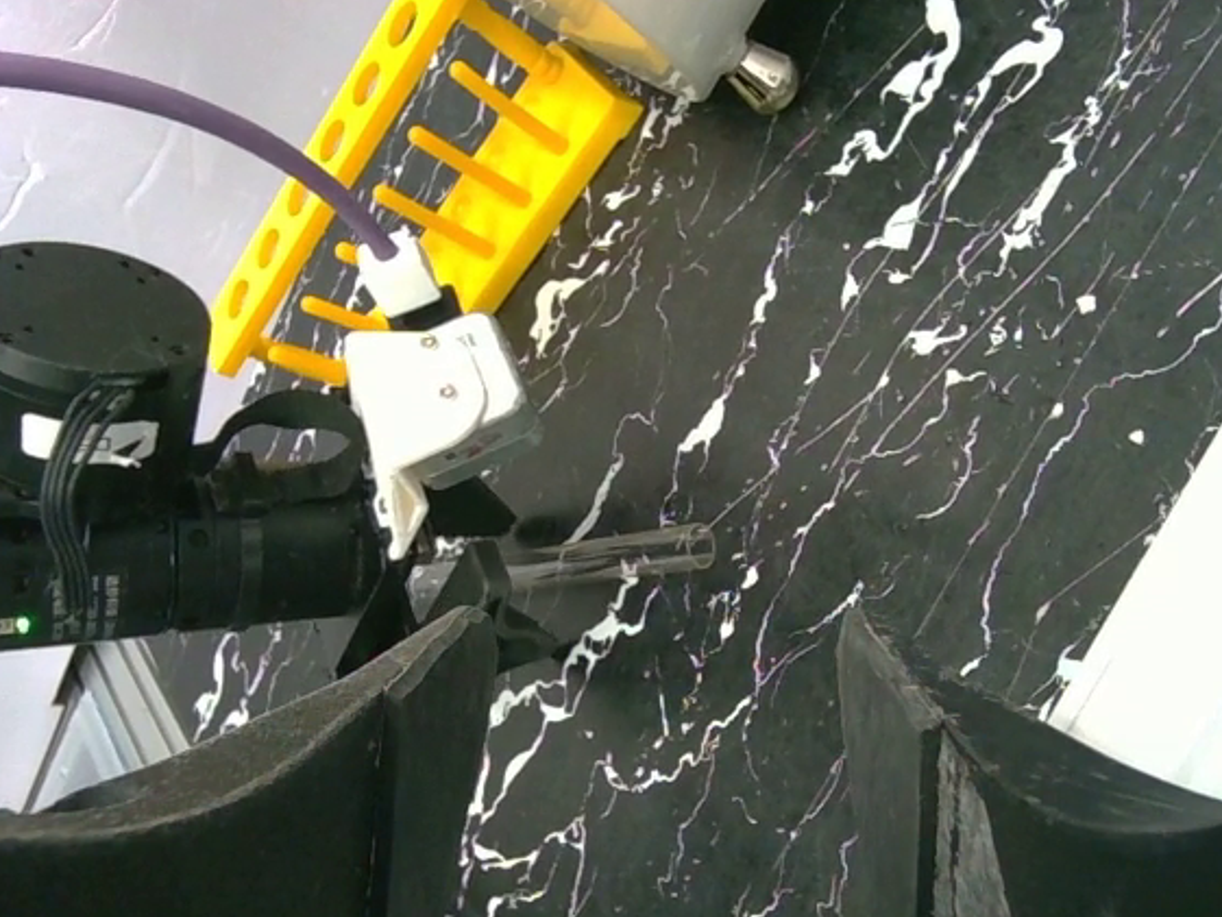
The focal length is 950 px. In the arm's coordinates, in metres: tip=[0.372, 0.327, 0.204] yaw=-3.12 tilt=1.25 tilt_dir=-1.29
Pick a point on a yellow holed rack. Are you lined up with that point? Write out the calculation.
Yellow holed rack: pixel (563, 116)
Going straight down, the gripper lands at: (1046, 707)
Offset right in the picture: about -0.194 m
Offset up in the picture: about 0.295 m
Picture right, in the arm's axes = (cos(yaw), sin(yaw)) = (cos(-3.12), sin(-3.12)) = (-1.000, -0.022)
Picture up, in the arm's axes = (-sin(yaw), cos(yaw)) = (0.022, -1.000)
Move = offset right * picture right + offset up * picture up = -0.194 * (-1.000, -0.022) + 0.295 * (0.022, -1.000) = (0.200, -0.291) m
New position = tip + move = (0.372, 0.327) + (0.200, -0.291) = (0.572, 0.036) m
Length of the move = sqrt(0.200^2 + (-0.291)^2) = 0.353 m
Lined up (within 0.02 m)? 0.353 >= 0.02, so no
